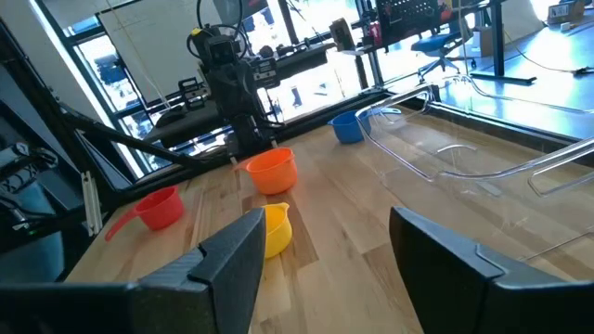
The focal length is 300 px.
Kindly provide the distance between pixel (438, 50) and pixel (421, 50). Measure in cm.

18 cm

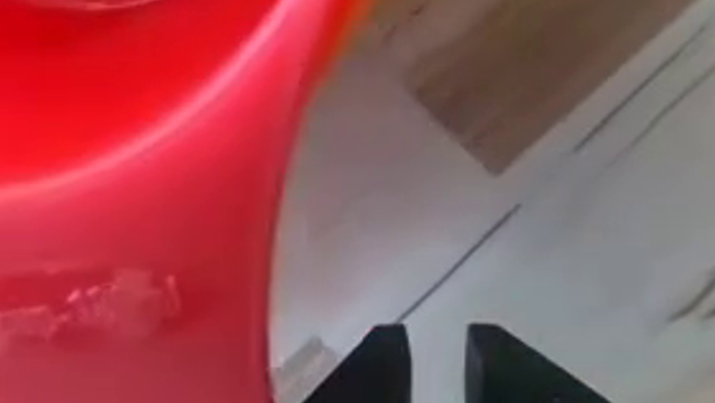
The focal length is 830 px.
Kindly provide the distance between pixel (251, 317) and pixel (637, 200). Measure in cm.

7 cm

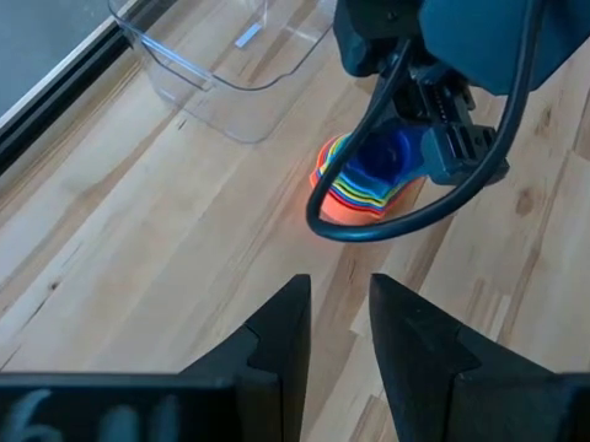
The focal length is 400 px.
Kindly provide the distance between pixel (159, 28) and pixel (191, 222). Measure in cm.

24 cm

